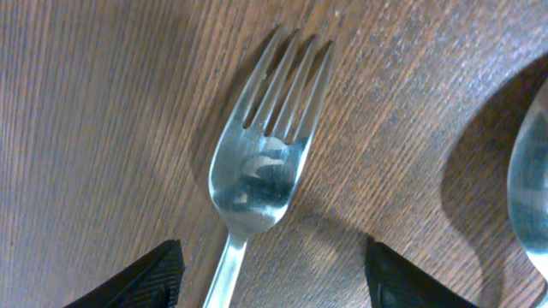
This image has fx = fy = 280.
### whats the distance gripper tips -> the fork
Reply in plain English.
roughly 1.2 inches

